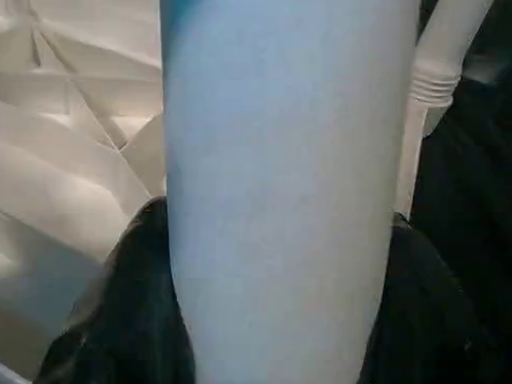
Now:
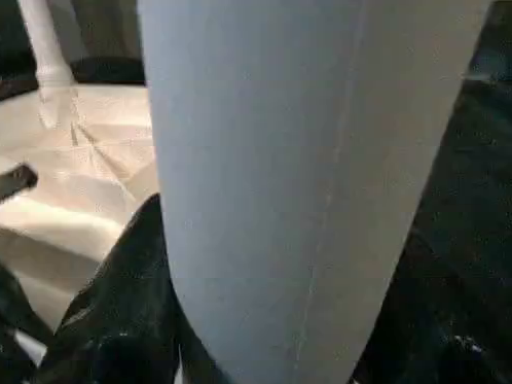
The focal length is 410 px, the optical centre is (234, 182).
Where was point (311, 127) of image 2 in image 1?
out of view
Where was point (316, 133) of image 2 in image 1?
out of view
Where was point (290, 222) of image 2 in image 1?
out of view
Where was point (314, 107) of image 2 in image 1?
out of view
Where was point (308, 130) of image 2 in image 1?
out of view
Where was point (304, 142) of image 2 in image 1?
out of view
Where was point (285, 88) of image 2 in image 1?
out of view
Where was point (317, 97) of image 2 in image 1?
out of view
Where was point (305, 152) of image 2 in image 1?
out of view
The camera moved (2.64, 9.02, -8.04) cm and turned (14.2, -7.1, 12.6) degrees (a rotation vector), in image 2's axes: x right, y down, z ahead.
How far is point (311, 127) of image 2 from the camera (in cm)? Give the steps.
Same point in image 1: out of view, so can't triangulate
Estimated depth ≈ 4.7 cm
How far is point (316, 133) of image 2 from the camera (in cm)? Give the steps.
Same point in image 1: out of view, so can't triangulate
Estimated depth ≈ 4.8 cm
